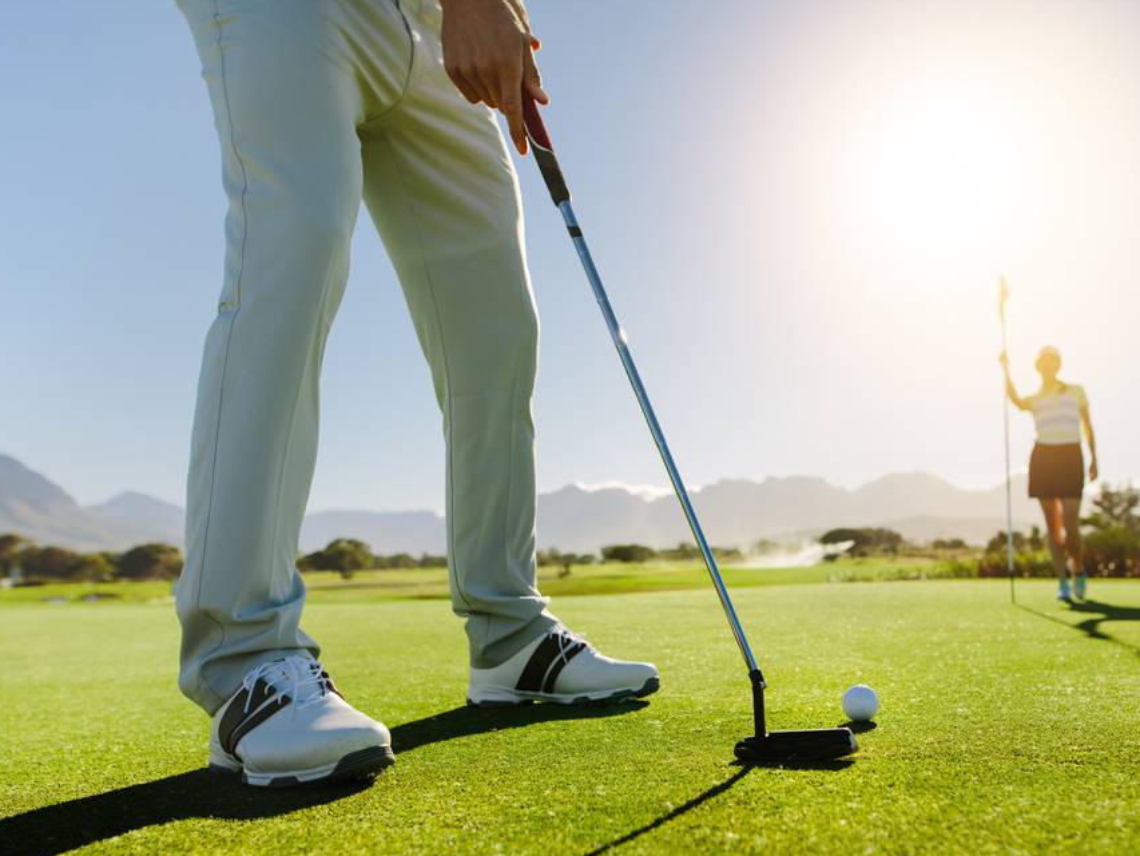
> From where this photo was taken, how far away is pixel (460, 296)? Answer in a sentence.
The depth of pixel (460, 296) is 1.47m.
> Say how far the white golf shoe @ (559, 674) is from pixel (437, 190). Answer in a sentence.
The segment joining the white golf shoe @ (559, 674) and pixel (437, 190) has a length of 0.68m.
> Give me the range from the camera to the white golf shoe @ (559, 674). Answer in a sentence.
The distance from the camera to the white golf shoe @ (559, 674) is 1.45m.
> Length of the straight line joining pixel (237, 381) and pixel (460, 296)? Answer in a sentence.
The direct distance between pixel (237, 381) and pixel (460, 296) works out to 0.41m.
